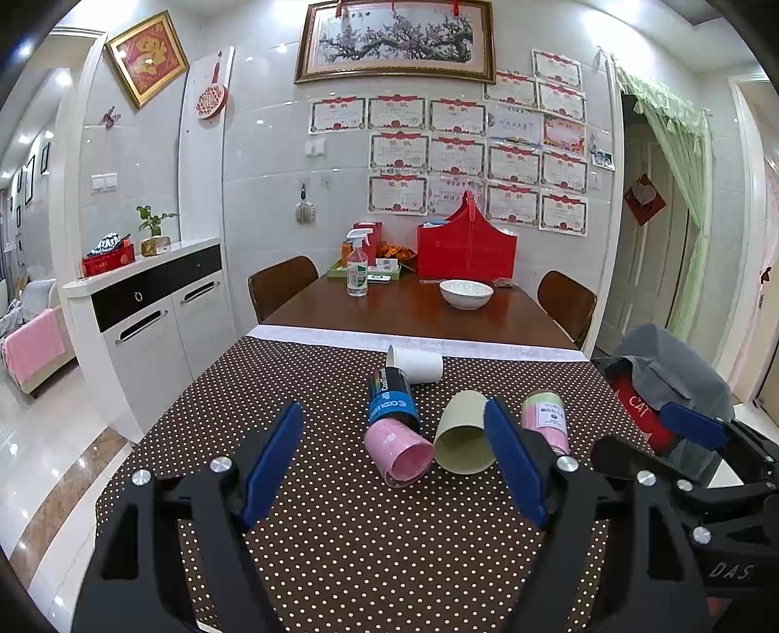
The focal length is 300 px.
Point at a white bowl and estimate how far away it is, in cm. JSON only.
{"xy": [466, 294], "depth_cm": 84.6}
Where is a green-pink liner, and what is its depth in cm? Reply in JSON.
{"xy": [545, 420], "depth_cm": 33.4}
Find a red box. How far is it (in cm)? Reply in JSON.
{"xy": [466, 250], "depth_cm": 117.8}
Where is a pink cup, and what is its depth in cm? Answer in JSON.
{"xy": [402, 450], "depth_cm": 30.7}
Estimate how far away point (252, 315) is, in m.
1.638
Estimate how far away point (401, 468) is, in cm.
33.1
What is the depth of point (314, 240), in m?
1.434
